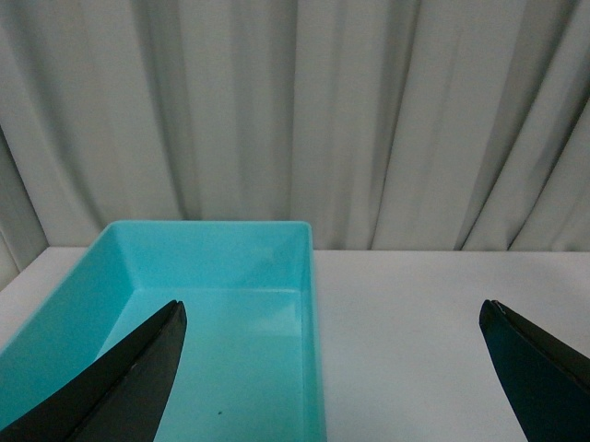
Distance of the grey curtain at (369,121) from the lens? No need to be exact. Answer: 45 cm.
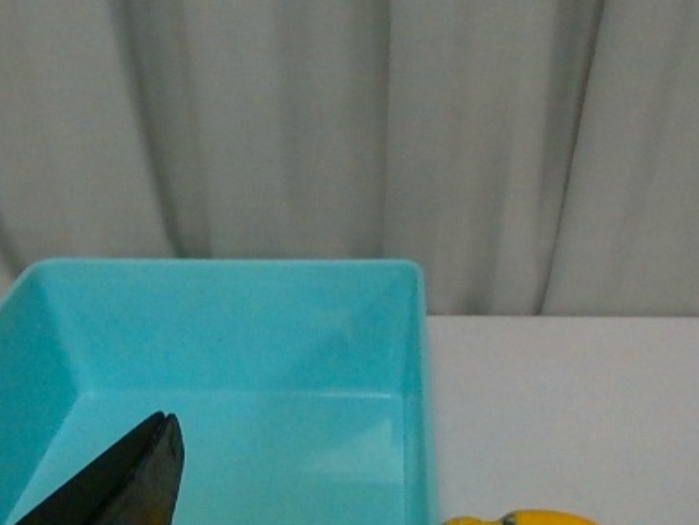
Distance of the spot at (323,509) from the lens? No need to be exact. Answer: 41 cm.
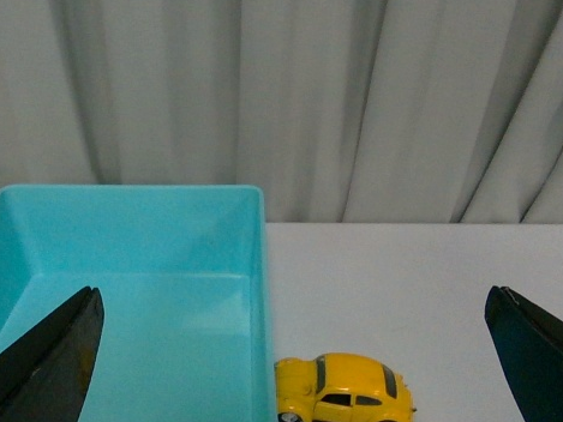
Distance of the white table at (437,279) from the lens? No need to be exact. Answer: 52 cm.
